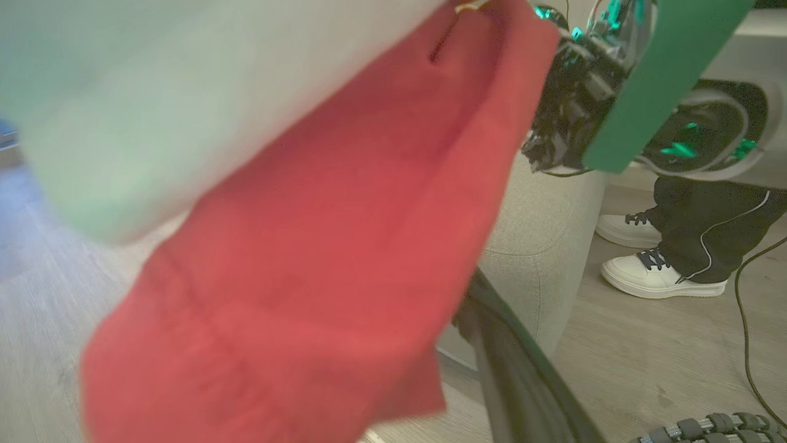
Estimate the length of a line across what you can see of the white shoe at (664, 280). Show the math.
Real span ≈ 9.9 cm
Endpoints: (664, 257), (664, 298)
Apparent span = 298 - 257 = 41 px
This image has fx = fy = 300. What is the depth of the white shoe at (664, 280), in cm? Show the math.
Distance from the camera = focal length × real span / apparent span = 300 × 9.9 / 41 = 72.4 cm
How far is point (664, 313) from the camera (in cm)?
67.5
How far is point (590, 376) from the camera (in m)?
0.571
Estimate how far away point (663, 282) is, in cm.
69.3
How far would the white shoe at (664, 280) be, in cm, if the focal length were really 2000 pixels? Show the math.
Distance from the camera = focal length × real span / apparent span = 2000 × 9.9 / 41 = 482.9 cm
